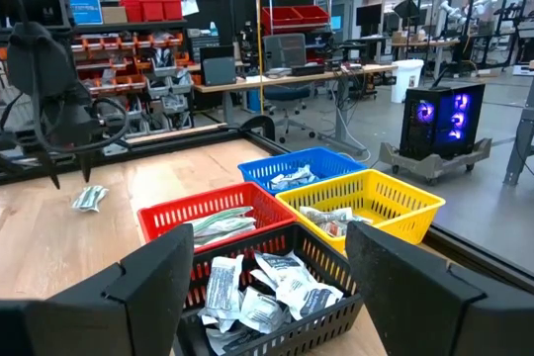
- The blue basket located at x=329, y=163, left of the hand or right of it?
- I'm going with right.
- What advance is still needed to bring the fingertips level with the black tray located at x=308, y=332? Answer in m. A rough figure will do.
- Approx. 0.09 m.
- Say how far the tool tip is from the red tray located at x=169, y=214. Answer in m. A rough figure will do.
- 0.29 m in a straight line.
- What would it take, sideways and vertically, for the arm to point at the black tray located at x=308, y=332? Answer in m. A rough figure will do.
- Correction is 0.04 m to the right and 0.14 m down.
- Suppose you drive the end effector forward by 0.1 m. Would you still come up short of the yellow tray located at x=400, y=207?
- Yes
- Distance the end effector must still advance to draw level with the blue basket located at x=329, y=163? Answer in m. A rough figure will do.
- 0.39 m ahead.
